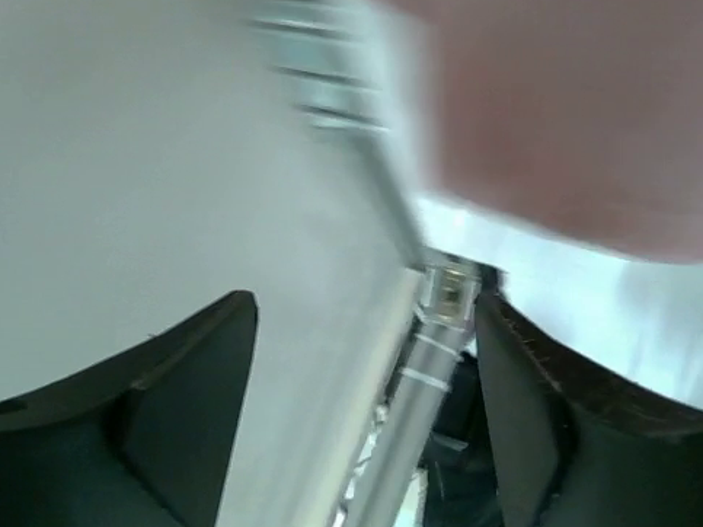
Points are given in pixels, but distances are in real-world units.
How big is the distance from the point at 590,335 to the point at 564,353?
311mm

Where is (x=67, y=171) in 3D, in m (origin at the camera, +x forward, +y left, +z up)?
(0.154, 0.075, 0.025)

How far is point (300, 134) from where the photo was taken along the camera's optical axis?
0.250m

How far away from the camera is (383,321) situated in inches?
16.36

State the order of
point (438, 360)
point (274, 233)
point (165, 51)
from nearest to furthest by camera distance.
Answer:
point (165, 51)
point (274, 233)
point (438, 360)

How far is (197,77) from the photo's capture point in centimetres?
18.6

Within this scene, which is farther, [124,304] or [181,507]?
[124,304]

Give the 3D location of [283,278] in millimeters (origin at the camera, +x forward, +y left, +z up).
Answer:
(277, 32, -7)

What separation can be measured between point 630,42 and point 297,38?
4.85 inches

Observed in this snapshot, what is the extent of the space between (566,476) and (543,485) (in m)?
0.012

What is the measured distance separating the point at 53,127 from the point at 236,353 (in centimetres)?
7.4

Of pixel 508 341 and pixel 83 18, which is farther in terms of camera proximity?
pixel 83 18

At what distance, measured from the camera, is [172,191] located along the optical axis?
0.192 meters

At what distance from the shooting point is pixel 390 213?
35.8 centimetres

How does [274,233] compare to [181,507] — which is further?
[274,233]

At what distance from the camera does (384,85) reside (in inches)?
8.76

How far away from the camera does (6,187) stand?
0.459 feet

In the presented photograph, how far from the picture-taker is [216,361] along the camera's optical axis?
118 millimetres

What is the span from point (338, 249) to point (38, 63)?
7.89 inches

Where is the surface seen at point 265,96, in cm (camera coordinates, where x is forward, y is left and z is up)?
(22.2, 3.3, 6.5)

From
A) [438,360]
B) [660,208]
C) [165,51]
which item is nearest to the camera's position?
[165,51]

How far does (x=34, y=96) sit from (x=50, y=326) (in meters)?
0.064

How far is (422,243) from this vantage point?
383 mm
